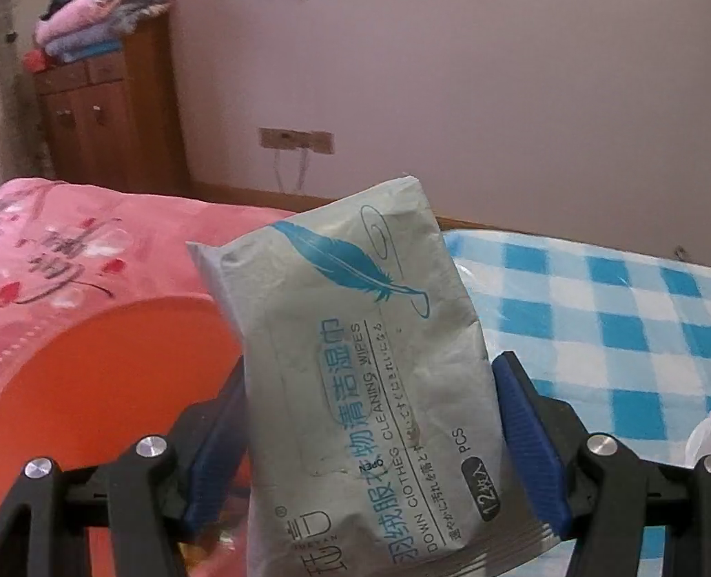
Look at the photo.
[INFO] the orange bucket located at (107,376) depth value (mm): 265
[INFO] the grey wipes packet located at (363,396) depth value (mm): 111
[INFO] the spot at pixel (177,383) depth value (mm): 286
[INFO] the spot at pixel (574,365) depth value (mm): 359
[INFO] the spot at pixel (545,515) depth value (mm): 70
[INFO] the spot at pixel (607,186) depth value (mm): 1309
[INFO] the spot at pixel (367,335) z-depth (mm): 118
